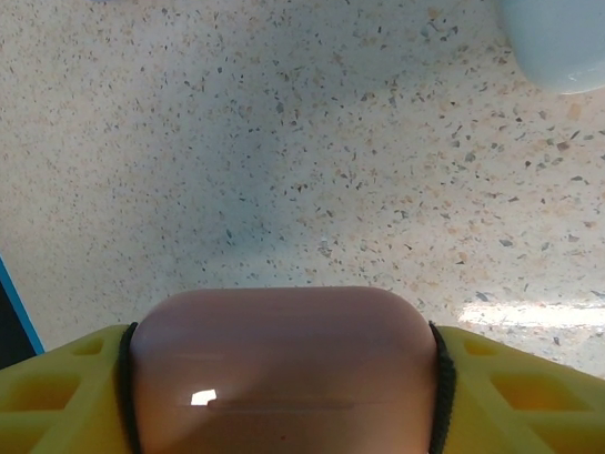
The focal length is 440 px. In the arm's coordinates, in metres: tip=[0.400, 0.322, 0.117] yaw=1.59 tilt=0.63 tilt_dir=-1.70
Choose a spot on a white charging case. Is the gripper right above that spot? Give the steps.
White charging case: at (576, 16)
Going straight down, the gripper lands at: (439, 200)
Offset right in the picture: about 0.034 m
Offset up in the picture: about 0.067 m
Picture right, in the arm's axes = (cos(yaw), sin(yaw)) = (cos(1.59), sin(1.59)) = (-0.019, 1.000)
Picture up, in the arm's axes = (-sin(yaw), cos(yaw)) = (-1.000, -0.019)
Move = offset right * picture right + offset up * picture up = 0.034 * (-0.019, 1.000) + 0.067 * (-1.000, -0.019) = (-0.068, 0.033) m
Goal = tip + move = (0.400, 0.322) + (-0.068, 0.033) = (0.332, 0.355) m
Distance to move = sqrt((-0.068)^2 + 0.033^2) = 0.076 m
Lined up (within 0.02 m)? 0.076 >= 0.02, so no
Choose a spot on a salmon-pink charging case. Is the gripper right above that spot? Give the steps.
Salmon-pink charging case: at (284, 365)
Going straight down, the gripper lands at: (439, 200)
Offset right in the picture: about 0.012 m, ignoring height (the point only appears left of the landing spot because of the viewpoint)
Offset up in the picture: about 0.016 m, ignoring height (the point only appears below the landing spot because of the viewpoint)
Picture right, in the arm's axes = (cos(yaw), sin(yaw)) = (cos(1.59), sin(1.59)) = (-0.019, 1.000)
Picture up, in the arm's axes = (-sin(yaw), cos(yaw)) = (-1.000, -0.019)
Move = offset right * picture right + offset up * picture up = 0.012 * (-0.019, 1.000) + 0.016 * (-1.000, -0.019) = (-0.016, 0.012) m
Goal = tip + move = (0.400, 0.322) + (-0.016, 0.012) = (0.384, 0.334) m
Distance to move = sqrt((-0.016)^2 + 0.012^2) = 0.02000 m
Lined up (within 0.02 m)? 0.02000 >= 0.02, so no
